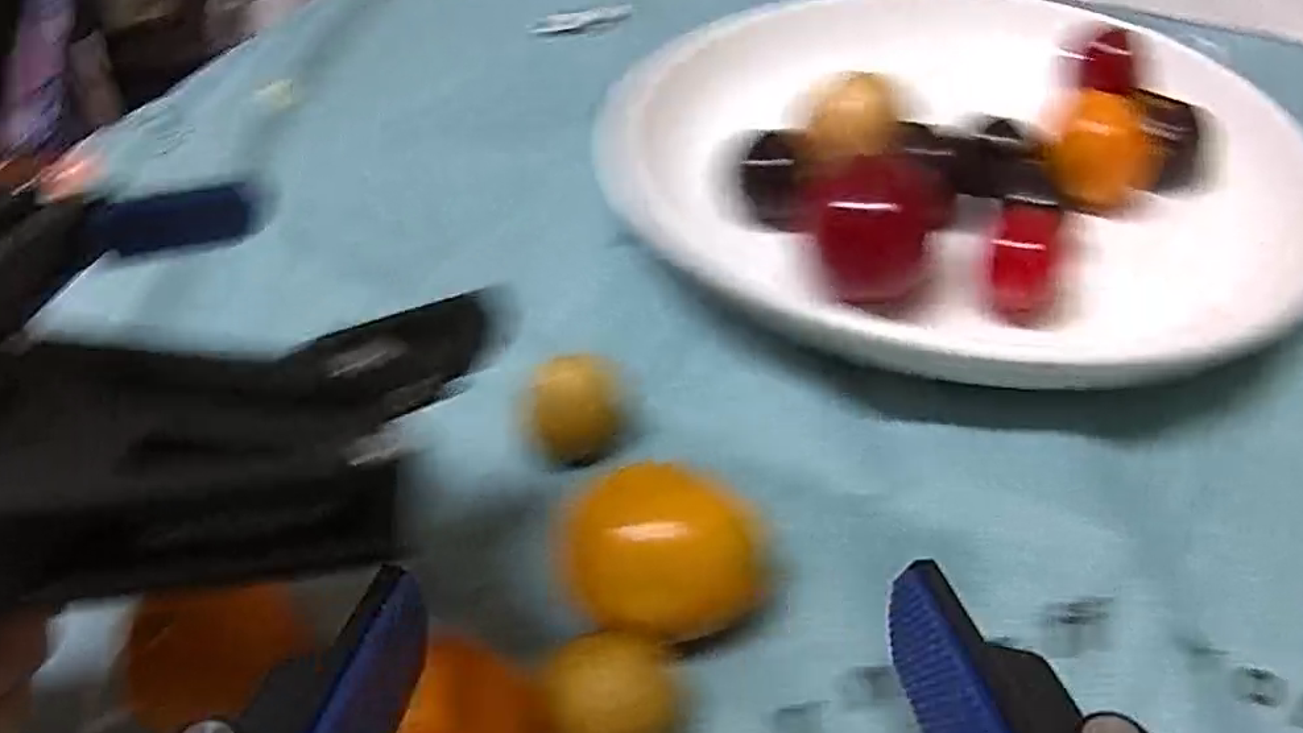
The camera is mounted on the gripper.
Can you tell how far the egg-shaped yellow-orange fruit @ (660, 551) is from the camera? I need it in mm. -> around 151 mm
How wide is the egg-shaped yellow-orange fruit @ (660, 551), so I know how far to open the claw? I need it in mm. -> around 43 mm
